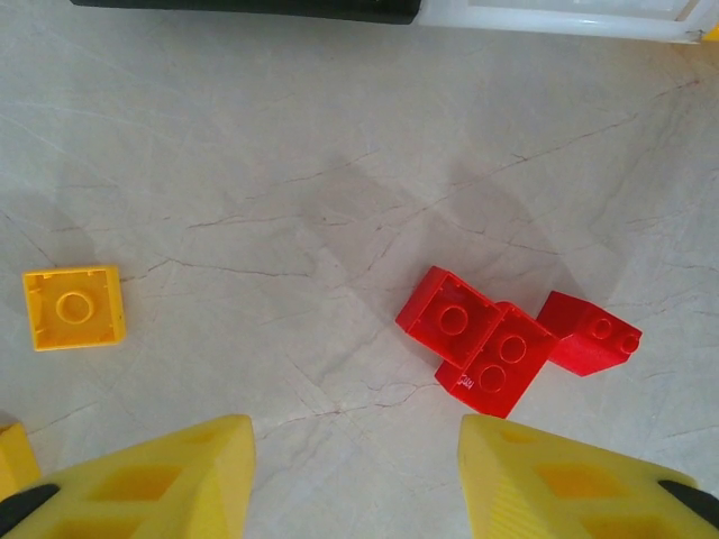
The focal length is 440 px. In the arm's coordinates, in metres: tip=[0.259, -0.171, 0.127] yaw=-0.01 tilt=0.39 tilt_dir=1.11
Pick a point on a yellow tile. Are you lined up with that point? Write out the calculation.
Yellow tile: pixel (73, 302)
Going straight down, the gripper lands at: (311, 324)
Error right in the picture ≈ -0.094 m
Error up in the picture ≈ 0.015 m
Picture right, in the arm's axes = (cos(yaw), sin(yaw)) = (cos(-0.01), sin(-0.01)) = (1.000, -0.010)
Picture up, in the arm's axes = (-sin(yaw), cos(yaw)) = (0.010, 1.000)
Move = error right · picture right + error up · picture up = -0.094 · (1.000, -0.010) + 0.015 · (0.010, 1.000) = (-0.094, 0.016) m
New position = tip + move = (0.259, -0.171) + (-0.094, 0.016) = (0.165, -0.155) m
Length of the move = √((-0.094)² + 0.016²) = 0.095 m
Lined up (within 0.02 m)? 0.095 ≥ 0.02, so no
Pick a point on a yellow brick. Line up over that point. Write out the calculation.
Yellow brick: pixel (18, 465)
Going straight down, the gripper lands at: (311, 324)
Error right in the picture ≈ -0.122 m
Error up in the picture ≈ -0.053 m
Picture right, in the arm's axes = (cos(yaw), sin(yaw)) = (cos(-0.01), sin(-0.01)) = (1.000, -0.010)
Picture up, in the arm's axes = (-sin(yaw), cos(yaw)) = (0.010, 1.000)
Move = error right · picture right + error up · picture up = -0.122 · (1.000, -0.010) + (-0.053) · (0.010, 1.000) = (-0.123, -0.052) m
New position = tip + move = (0.259, -0.171) + (-0.123, -0.052) = (0.136, -0.223) m
Length of the move = √((-0.123)² + (-0.052)²) = 0.134 m
Lined up before moving (within 0.02 m)? 0.134 ≥ 0.02, so no
